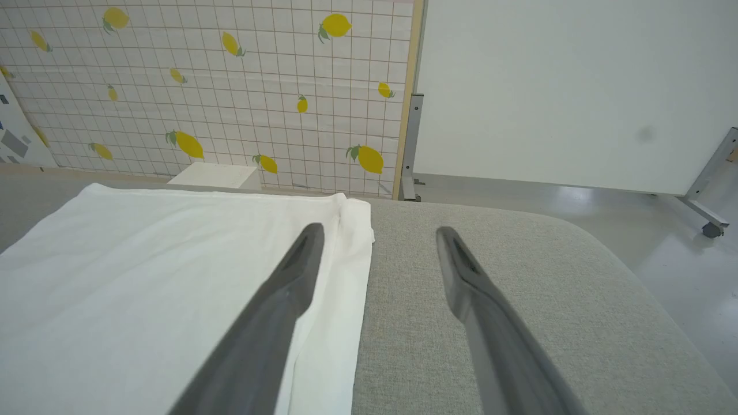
Compute the depth of the grey padded table near (490,260) in camera coordinates. Give it in cm. Round it. Spell it out.
Answer: thirty-two centimetres
What is the depth value of the white wall panel near (577,86) in cm? Round it. Spell it out.
Answer: eighty-nine centimetres
Which one is closer up, the spot at (302,46) or the spot at (656,107)?
Answer: the spot at (302,46)
Is the spot at (373,147) less than 40 centimetres out from the lens?
Answer: nope
How far back from the lens is the spot at (583,18) in cm? Round it. Spell it out.
Answer: seventy-nine centimetres
Which is the far one, the spot at (439,301) or the spot at (632,33)?
Answer: the spot at (632,33)
